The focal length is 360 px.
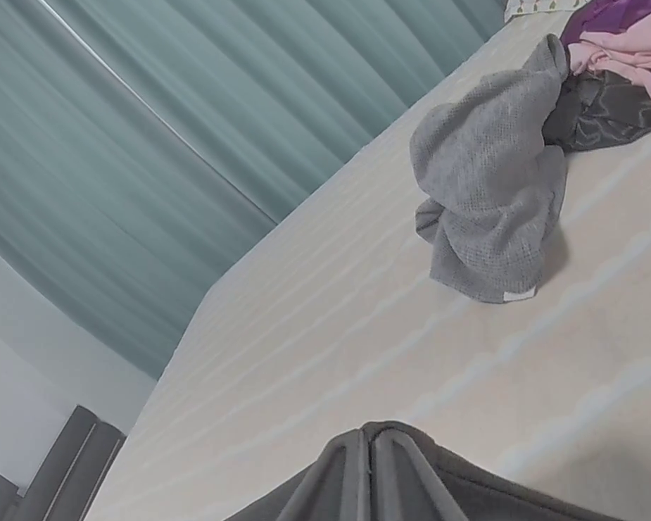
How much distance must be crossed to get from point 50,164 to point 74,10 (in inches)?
32.08

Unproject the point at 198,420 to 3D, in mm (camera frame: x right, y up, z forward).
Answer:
(-226, -279, 599)

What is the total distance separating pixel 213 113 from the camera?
1439 mm

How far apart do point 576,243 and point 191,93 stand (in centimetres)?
154.8

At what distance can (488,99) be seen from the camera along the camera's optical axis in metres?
0.301

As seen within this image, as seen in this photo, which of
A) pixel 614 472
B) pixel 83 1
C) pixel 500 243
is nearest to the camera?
pixel 614 472

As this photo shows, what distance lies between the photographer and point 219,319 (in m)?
0.978

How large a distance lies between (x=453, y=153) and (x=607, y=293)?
6.86 inches

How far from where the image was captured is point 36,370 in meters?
1.862

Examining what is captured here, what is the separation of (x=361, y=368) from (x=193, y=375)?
1.925ft

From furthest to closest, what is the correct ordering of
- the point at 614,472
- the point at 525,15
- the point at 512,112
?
the point at 525,15 > the point at 512,112 > the point at 614,472

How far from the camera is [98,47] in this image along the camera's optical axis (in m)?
1.327

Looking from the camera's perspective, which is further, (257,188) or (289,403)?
(257,188)

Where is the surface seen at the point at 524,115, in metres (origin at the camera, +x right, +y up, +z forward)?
(0.177, 0.130, 0.282)

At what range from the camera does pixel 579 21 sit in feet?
0.933

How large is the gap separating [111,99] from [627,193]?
75.35 inches

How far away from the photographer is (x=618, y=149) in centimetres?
26.9

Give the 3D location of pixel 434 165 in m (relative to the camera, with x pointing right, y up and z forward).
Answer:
(0.103, 0.090, 0.329)

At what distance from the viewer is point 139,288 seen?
6.293 ft

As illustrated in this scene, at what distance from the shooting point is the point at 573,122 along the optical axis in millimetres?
306

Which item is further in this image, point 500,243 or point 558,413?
point 500,243

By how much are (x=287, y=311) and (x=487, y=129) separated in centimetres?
44.3

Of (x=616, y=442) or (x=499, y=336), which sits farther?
(x=499, y=336)
